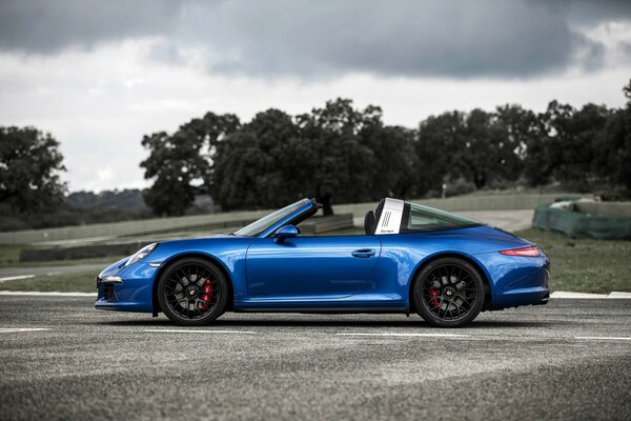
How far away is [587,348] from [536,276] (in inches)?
78.3

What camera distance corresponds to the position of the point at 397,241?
9570mm

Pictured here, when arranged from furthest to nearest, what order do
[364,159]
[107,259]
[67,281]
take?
[364,159] > [107,259] > [67,281]

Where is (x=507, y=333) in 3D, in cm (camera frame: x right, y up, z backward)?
(169, -108, -891)

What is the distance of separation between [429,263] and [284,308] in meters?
1.43

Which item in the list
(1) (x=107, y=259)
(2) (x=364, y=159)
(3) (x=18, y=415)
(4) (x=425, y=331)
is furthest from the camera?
(2) (x=364, y=159)

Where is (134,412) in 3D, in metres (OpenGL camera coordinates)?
(-0.91, -1.01, -5.07)

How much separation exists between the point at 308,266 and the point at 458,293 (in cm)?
142

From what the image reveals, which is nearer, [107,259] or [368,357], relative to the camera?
[368,357]

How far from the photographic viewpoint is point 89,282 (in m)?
20.1

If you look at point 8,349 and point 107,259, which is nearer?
point 8,349

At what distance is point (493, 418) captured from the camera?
4.94 metres

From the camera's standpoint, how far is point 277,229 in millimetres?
9742

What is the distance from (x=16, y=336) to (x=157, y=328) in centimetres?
127

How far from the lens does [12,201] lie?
7812 cm

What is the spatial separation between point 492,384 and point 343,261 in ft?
12.1

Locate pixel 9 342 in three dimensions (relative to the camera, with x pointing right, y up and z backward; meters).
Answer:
(-2.47, -1.07, -8.16)

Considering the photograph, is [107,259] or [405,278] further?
[107,259]

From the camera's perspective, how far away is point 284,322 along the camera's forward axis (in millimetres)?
10203

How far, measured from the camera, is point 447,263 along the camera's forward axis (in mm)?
9398

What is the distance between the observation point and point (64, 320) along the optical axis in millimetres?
10523

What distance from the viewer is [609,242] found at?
96.5 feet

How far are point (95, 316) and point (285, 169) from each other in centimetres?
6565
